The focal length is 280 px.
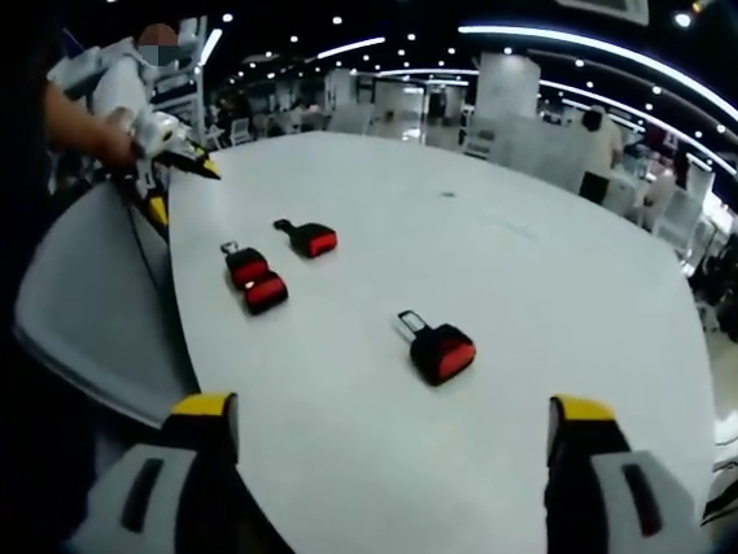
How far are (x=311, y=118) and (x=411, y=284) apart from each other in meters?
5.928

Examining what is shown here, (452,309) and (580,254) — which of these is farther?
(580,254)

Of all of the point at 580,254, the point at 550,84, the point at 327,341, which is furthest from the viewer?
the point at 550,84

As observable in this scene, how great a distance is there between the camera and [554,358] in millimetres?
244

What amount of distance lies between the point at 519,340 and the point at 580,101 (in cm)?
628.2

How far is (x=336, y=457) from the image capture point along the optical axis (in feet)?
0.579

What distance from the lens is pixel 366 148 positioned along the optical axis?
3.747ft

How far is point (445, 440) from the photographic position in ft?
0.612

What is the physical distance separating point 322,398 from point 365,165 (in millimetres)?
802

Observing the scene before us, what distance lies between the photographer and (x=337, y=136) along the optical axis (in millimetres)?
1485

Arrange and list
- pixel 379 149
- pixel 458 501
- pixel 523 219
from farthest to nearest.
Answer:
1. pixel 379 149
2. pixel 523 219
3. pixel 458 501

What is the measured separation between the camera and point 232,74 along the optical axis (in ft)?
13.697

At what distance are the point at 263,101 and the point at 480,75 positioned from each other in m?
4.510

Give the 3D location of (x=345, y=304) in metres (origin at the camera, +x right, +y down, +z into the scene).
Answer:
(-0.027, 0.032, 0.319)

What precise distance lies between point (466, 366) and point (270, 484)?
200mm

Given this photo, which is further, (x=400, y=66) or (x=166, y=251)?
(x=400, y=66)

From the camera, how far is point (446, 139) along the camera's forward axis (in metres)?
4.670

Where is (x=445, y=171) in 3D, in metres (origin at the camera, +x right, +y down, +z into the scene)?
(0.249, -0.347, 0.831)

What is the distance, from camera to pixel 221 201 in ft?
2.017

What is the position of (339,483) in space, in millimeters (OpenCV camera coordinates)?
(-24, 151, 159)

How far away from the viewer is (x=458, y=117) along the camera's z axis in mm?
4702

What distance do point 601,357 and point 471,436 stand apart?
0.683 ft
